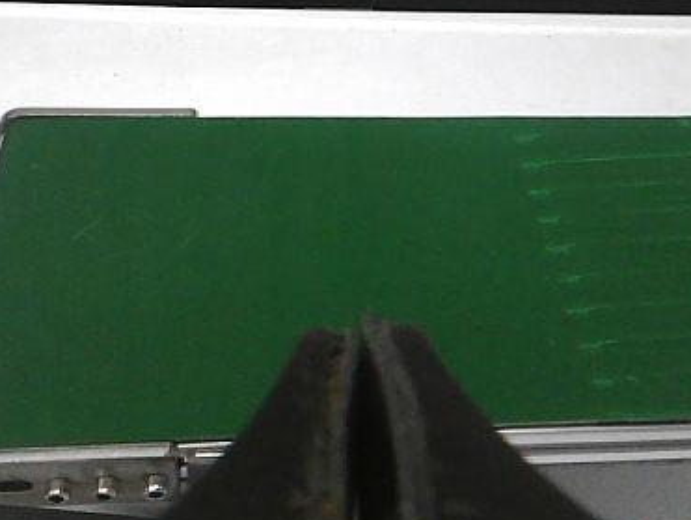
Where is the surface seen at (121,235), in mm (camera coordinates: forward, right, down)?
(338, -82, -9)

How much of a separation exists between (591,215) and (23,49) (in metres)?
0.33

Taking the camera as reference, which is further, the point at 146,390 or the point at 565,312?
the point at 565,312

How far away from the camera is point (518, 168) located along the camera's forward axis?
376 mm

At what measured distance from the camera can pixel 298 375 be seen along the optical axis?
98mm

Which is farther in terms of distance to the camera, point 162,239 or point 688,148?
point 688,148

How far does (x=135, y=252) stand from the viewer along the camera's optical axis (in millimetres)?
334

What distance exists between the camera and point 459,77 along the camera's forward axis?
0.52 m

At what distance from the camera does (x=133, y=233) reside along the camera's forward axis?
340 mm

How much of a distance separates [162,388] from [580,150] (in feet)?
0.66

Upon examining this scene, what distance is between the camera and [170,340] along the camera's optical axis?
1.019ft

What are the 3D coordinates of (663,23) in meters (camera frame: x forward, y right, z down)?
(0.574, 0.202, -0.150)

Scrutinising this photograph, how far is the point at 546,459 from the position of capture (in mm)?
306

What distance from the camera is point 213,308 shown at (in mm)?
320

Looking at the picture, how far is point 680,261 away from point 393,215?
4.31 inches

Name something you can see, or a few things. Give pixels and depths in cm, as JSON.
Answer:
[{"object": "belt", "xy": [317, 276], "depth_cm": 33.3}, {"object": "white table", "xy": [317, 51], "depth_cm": 52.9}]

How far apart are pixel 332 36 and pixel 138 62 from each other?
11.5 centimetres

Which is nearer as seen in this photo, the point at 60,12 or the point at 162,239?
the point at 162,239
